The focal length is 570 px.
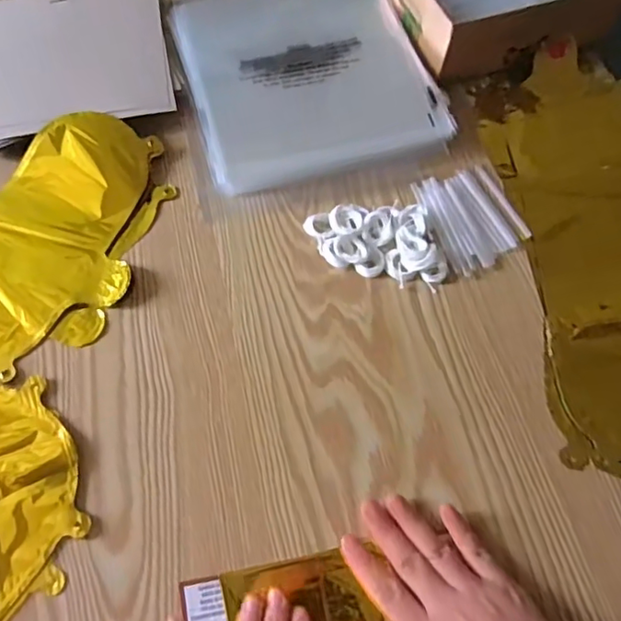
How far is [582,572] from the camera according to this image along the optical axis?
1.341 ft

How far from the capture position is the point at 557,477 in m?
0.43

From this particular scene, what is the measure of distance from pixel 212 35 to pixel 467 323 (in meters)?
0.37

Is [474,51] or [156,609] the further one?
[474,51]

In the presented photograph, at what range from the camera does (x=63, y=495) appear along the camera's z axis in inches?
15.51

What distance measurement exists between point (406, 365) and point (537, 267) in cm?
14.2

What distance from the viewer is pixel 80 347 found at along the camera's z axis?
1.450 ft

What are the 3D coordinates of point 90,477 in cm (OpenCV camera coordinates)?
(-16.0, 11.8, 40.2)

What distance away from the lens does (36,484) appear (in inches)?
15.51

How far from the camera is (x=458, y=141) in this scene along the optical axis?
0.54 m

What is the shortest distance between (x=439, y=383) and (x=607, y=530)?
13.9 cm

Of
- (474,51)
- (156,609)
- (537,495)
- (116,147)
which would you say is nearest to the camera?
(156,609)

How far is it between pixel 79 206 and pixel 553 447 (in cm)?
42.2

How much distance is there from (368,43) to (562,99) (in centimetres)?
18.8

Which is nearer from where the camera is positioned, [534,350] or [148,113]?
[534,350]

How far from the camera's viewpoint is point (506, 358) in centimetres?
46.2

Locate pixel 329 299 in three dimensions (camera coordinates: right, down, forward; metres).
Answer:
(0.012, -0.011, 0.471)

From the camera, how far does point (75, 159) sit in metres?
0.49

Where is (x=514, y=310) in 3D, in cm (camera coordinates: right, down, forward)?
(15.7, -0.2, 47.9)

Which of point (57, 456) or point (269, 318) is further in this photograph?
point (269, 318)

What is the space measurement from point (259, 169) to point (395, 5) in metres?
0.23

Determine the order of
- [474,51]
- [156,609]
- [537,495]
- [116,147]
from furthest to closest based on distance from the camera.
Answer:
1. [474,51]
2. [116,147]
3. [537,495]
4. [156,609]

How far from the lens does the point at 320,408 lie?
43.5 centimetres
